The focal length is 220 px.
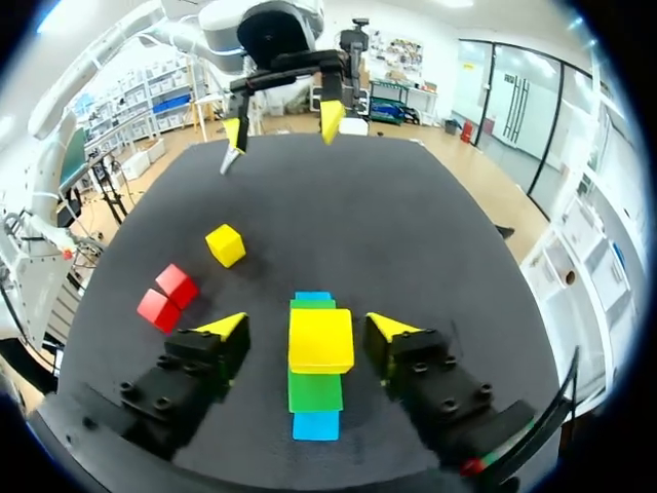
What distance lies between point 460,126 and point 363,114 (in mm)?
2286

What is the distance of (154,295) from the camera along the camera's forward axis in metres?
0.167

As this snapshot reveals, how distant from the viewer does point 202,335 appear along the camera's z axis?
3.16 inches

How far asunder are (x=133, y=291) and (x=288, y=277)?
205 mm

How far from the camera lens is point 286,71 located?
0.616 ft

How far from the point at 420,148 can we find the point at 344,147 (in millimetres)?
226

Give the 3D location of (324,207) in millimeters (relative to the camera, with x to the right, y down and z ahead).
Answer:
(16, -44, 308)

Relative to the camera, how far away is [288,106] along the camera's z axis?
11.211 feet

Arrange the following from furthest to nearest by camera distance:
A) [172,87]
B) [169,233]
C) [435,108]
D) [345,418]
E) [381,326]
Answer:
1. [435,108]
2. [172,87]
3. [169,233]
4. [345,418]
5. [381,326]

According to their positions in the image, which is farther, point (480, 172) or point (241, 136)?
point (480, 172)

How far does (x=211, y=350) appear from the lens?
0.234ft

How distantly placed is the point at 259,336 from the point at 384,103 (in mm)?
4138

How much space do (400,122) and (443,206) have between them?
3.907 meters

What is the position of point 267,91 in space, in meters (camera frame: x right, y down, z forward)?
(-0.840, -2.653, 3.208)

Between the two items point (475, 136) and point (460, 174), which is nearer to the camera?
point (460, 174)

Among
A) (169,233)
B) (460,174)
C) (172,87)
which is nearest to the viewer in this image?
(169,233)

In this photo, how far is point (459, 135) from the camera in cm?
341.1

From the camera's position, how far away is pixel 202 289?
0.693ft

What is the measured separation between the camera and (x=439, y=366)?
6.3 centimetres

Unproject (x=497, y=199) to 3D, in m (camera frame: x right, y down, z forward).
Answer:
(2.103, -0.446, 1.796)

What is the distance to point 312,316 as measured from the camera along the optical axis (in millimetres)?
104

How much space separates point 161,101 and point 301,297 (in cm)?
505.9

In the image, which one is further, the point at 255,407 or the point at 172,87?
the point at 172,87
